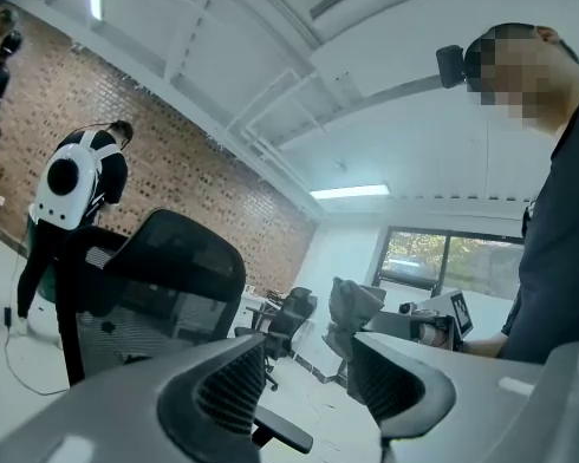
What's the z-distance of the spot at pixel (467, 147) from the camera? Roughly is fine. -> 1.2 meters
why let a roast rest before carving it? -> Resting lets the juices settle back into the meat so fewer run out when you cut it.
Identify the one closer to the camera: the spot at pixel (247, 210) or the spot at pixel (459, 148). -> the spot at pixel (459, 148)
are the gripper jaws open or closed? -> open
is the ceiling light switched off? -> No, the ceiling light is on.
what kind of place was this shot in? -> an indoor office or lab space
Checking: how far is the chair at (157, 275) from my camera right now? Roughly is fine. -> 0.4 meters
